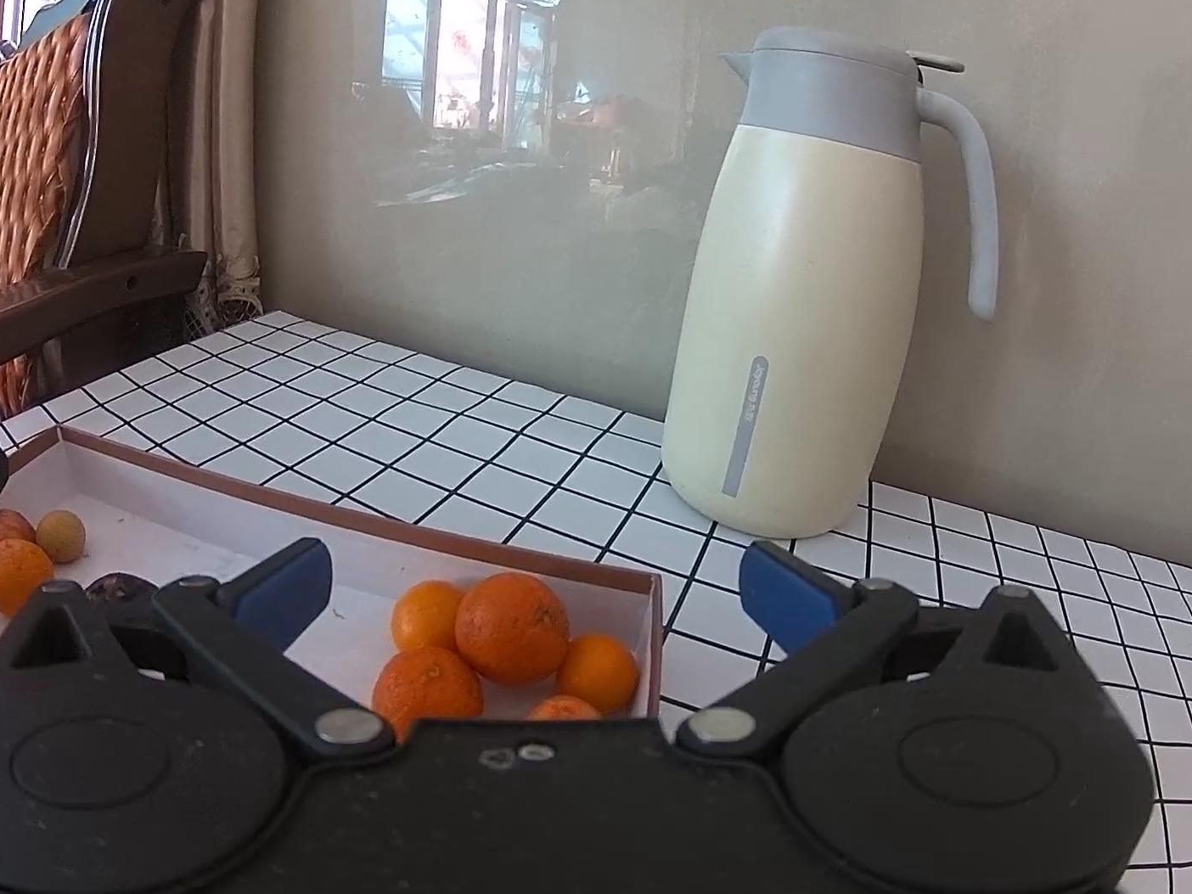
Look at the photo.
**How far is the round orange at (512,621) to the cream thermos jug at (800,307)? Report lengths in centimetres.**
20.1 cm

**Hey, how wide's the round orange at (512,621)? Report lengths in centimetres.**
4.1 cm

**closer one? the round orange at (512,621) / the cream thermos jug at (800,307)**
the round orange

